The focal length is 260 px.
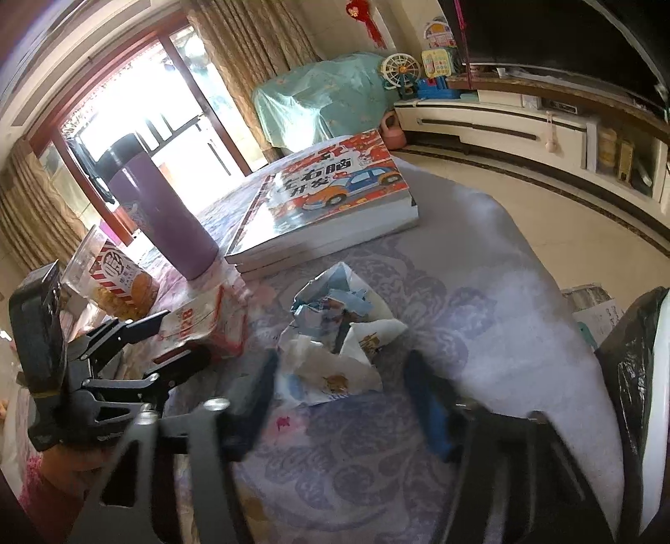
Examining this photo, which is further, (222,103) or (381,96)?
(222,103)

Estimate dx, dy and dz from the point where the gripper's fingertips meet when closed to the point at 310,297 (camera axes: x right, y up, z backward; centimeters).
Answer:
(-1.7, 3.1, -1.0)

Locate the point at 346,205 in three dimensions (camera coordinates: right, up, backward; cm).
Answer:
(0.4, 5.8, -17.8)

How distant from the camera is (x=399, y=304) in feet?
0.464

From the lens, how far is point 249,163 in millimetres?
2130

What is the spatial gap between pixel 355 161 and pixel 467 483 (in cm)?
25.7

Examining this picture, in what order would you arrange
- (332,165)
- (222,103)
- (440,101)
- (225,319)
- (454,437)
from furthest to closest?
1. (222,103)
2. (440,101)
3. (332,165)
4. (225,319)
5. (454,437)

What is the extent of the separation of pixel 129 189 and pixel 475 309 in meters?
0.317

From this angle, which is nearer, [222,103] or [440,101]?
[440,101]

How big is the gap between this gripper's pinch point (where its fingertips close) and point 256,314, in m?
0.088

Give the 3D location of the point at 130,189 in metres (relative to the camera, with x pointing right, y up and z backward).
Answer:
(-0.219, 0.102, -0.188)

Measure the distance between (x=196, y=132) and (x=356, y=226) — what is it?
3.596 m

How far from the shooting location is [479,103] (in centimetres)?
83.7

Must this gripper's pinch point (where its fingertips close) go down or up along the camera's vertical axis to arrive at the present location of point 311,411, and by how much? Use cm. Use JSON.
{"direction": "down", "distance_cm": 2.6}

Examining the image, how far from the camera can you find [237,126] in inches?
71.12

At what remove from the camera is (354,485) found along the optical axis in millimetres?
85

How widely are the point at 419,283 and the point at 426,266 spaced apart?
14 millimetres

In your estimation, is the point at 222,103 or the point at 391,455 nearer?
the point at 391,455

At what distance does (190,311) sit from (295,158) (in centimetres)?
32.6

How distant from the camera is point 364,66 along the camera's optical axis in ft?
3.796

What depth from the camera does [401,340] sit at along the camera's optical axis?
0.126 m

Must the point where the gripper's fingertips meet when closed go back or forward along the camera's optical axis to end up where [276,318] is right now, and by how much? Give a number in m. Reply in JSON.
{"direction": "forward", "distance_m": 0.046}

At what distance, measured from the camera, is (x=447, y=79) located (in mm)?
893

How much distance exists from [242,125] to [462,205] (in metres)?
2.295

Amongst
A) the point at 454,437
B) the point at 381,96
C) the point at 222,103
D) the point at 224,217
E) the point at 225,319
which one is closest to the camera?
the point at 454,437

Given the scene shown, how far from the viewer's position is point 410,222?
17.6cm

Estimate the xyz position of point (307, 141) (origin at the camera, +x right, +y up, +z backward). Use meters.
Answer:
(-0.213, 0.936, -1.459)
